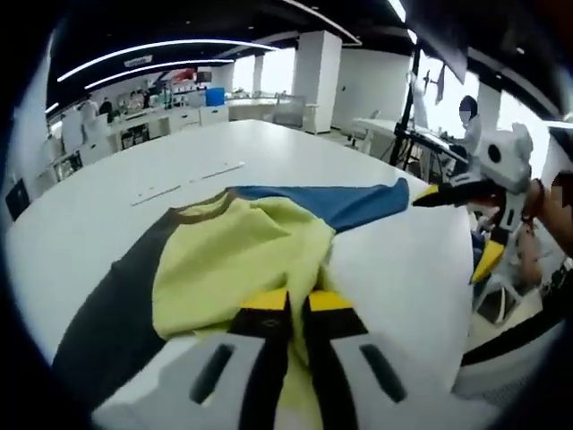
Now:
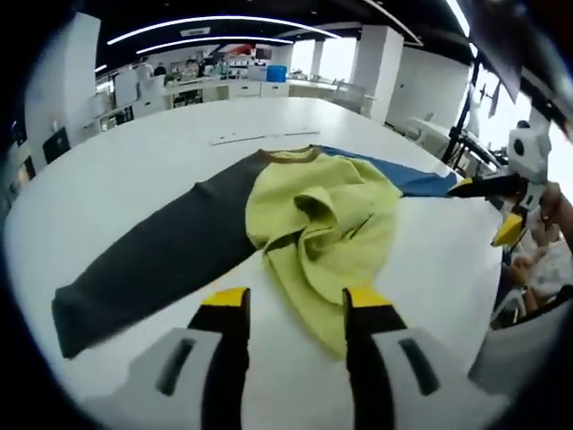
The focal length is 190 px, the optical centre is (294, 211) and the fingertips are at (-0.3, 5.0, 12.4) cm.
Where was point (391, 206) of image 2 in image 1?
[320, 255]
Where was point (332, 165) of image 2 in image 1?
[240, 218]
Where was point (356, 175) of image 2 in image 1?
[271, 224]
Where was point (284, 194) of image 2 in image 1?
[187, 271]
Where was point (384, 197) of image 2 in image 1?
[310, 246]
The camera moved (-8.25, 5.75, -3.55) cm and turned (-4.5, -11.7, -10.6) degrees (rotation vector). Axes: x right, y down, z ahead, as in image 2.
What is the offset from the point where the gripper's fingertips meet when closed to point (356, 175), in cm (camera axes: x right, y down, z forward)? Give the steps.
Match in image 1: (271, 224)
Lens distortion: too large to triangulate
Estimated depth ≈ 29.8 cm
Right of the camera ≈ 10.3 cm
Down from the camera ≈ -6.0 cm
From the fingertips = (right, down, depth) − fingertips = (10.3, -6.0, 29.8) − (-0.3, 5.0, 12.4) = (10.6, -11.0, 17.4) cm
Between the fingers? no
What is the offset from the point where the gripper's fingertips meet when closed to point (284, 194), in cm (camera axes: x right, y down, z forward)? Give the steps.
Match in image 1: (187, 271)
Lens distortion: too large to triangulate
Estimated depth ≈ 25.4 cm
Right of the camera = (x − centre x) × depth ÷ focal length = (284 − 294) × 25.4 ÷ 190 = -1.3 cm
Down from the camera = (y − centre y) × depth ÷ focal length = (194 − 211) × 25.4 ÷ 190 = -2.3 cm
From the fingertips = (right, down, depth) − fingertips = (-1.3, -2.3, 25.4) − (-0.3, 5.0, 12.4) = (-1.0, -7.3, 13.0) cm
Between the fingers? no
